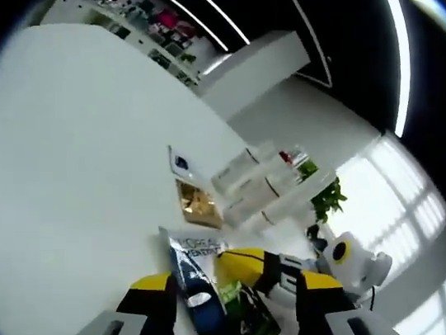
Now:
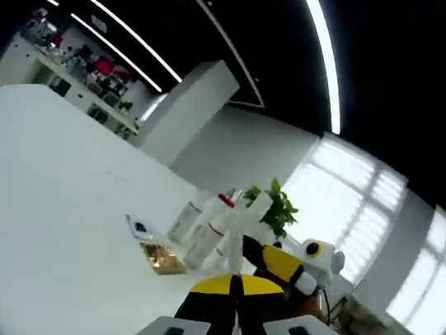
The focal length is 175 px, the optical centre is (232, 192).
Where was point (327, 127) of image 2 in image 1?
[391, 125]
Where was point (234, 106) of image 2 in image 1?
[301, 78]
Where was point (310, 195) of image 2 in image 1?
[357, 188]
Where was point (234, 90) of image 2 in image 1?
[304, 63]
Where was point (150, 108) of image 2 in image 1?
[214, 64]
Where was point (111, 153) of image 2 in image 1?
[170, 95]
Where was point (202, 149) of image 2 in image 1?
[262, 114]
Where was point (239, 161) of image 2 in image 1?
[297, 134]
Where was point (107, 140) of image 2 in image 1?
[167, 84]
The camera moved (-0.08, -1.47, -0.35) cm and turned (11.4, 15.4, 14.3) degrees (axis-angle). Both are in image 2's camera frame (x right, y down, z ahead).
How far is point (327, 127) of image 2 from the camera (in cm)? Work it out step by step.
In image 1: (391, 125)
Lens distortion: too large to triangulate
Depth by eye ≈ 237.4 cm
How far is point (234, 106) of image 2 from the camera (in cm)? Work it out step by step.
In image 1: (301, 78)
Lens distortion: too large to triangulate
Depth by eye ≈ 341.4 cm
